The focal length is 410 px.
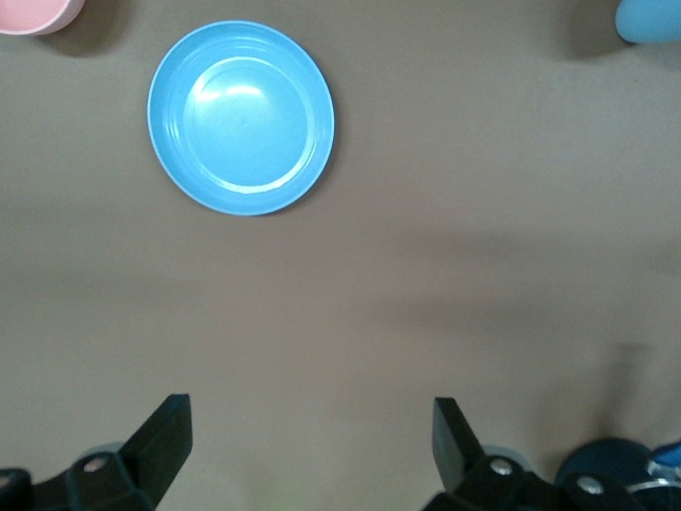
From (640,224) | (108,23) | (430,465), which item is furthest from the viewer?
(430,465)

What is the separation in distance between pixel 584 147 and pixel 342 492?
21.95 inches

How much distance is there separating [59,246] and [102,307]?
89 millimetres

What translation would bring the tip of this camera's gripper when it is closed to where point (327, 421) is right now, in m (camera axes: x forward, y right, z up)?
(0.396, -0.011, -0.164)

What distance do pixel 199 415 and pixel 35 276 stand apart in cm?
27.2

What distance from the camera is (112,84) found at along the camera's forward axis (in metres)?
0.45

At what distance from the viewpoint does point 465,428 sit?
0.407 ft

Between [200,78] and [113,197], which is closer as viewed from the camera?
[200,78]

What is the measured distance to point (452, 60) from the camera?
44.3 cm

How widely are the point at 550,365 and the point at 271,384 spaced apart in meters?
0.37

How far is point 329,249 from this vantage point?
49.7 cm

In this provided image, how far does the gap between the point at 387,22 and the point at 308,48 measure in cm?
8.9

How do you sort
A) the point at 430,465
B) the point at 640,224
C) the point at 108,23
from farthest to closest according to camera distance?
the point at 430,465, the point at 640,224, the point at 108,23

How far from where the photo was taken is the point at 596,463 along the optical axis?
0.55 metres

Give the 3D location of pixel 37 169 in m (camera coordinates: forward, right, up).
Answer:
(0.471, -0.353, 0.101)

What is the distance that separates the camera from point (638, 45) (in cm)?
44.1

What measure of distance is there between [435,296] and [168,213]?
33.8cm

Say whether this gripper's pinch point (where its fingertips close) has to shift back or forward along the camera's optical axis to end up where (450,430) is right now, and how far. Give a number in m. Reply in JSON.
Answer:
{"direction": "back", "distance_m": 0.041}

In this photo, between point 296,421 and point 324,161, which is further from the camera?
point 296,421

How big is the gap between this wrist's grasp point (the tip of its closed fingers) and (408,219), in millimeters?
352

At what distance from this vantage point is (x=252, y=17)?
0.43 m

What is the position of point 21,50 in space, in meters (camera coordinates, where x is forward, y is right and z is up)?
(0.439, -0.345, 0.222)

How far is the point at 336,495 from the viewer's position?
1.951ft

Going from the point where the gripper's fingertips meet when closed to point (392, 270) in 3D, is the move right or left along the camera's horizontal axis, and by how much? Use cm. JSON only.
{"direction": "right", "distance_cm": 7.1}

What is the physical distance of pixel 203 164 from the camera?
0.47m

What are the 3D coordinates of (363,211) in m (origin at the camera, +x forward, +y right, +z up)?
(0.486, 0.024, 0.054)

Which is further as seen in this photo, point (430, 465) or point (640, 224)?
point (430, 465)
